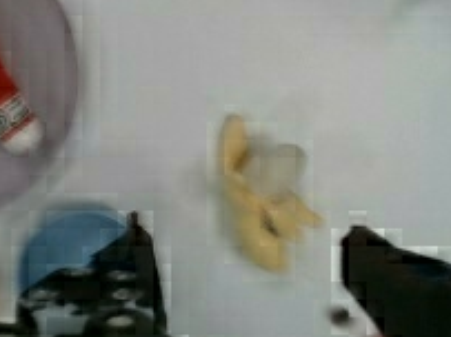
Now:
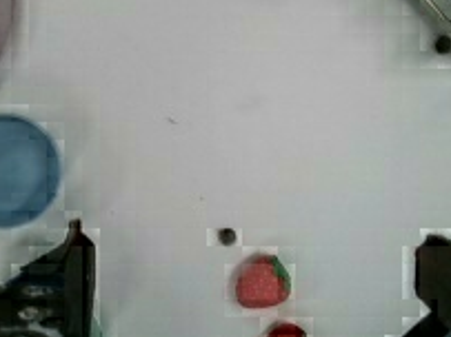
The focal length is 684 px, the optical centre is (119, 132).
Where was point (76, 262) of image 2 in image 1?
on the gripper
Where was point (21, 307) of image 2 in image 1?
on the gripper
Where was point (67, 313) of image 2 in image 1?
on the gripper
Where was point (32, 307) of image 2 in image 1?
on the gripper
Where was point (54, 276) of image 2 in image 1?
on the gripper
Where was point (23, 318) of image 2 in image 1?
on the gripper
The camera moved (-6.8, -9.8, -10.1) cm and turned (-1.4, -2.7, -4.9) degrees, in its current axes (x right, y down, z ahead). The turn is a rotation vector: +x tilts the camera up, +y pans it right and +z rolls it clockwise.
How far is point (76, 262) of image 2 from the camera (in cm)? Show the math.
In image 1: it moves with the camera, so can't triangulate
Depth ≈ 13.8 cm
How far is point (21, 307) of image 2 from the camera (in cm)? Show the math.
In image 1: it moves with the camera, so can't triangulate
Depth ≈ 11.8 cm
